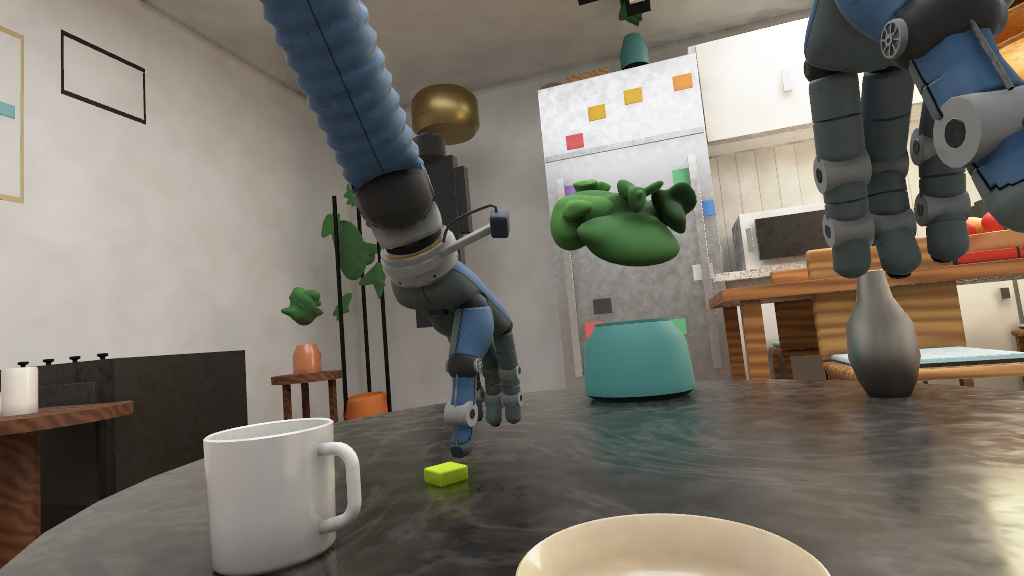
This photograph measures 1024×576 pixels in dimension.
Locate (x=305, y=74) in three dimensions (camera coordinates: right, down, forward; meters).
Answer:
(-0.176, -0.182, 0.439)

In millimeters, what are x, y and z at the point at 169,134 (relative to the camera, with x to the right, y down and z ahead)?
(-2304, -1033, 3466)

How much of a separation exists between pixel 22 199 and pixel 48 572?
10.199ft

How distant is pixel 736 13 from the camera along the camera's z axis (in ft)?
13.48

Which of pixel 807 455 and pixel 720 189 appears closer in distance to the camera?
pixel 807 455

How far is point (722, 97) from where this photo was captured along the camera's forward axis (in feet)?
11.68

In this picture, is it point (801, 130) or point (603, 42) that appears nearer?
point (801, 130)

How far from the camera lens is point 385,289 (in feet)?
16.95

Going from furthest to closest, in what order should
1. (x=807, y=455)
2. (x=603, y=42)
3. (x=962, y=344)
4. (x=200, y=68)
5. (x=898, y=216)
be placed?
(x=603, y=42) → (x=200, y=68) → (x=962, y=344) → (x=807, y=455) → (x=898, y=216)

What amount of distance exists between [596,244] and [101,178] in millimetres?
3225

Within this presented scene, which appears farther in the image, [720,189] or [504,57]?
[504,57]

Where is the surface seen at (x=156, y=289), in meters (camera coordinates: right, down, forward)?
(-2.246, 0.009, 3.256)

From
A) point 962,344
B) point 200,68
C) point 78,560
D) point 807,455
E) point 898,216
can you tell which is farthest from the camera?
point 200,68

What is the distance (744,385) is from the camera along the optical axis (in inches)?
49.71

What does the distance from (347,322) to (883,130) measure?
510.7 centimetres

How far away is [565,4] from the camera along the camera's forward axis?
3.81 meters

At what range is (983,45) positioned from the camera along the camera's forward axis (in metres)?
0.21

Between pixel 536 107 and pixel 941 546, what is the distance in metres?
4.81

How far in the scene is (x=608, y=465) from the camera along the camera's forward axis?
0.64 m

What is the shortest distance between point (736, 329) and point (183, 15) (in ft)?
13.63

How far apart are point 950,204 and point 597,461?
45.7 cm

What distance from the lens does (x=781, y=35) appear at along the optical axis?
3467 mm

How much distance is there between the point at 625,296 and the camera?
11.135 feet
